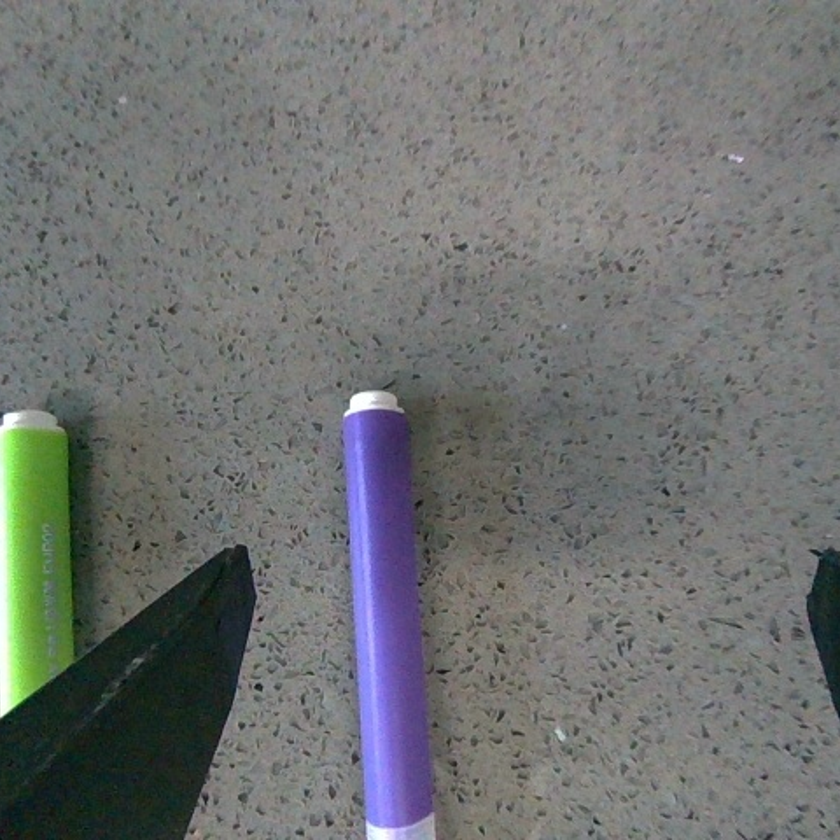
How far must the fingertips go to be at the lime-green marker at pixel x=32, y=445, in meters? Number only. 0.133
Determine the axial distance between the fingertips and the purple pen at pixel x=378, y=454. Answer in meters. Number only. 0.064
Which way should I jog the tool to line it up with the purple pen at pixel x=378, y=454, left or right? left
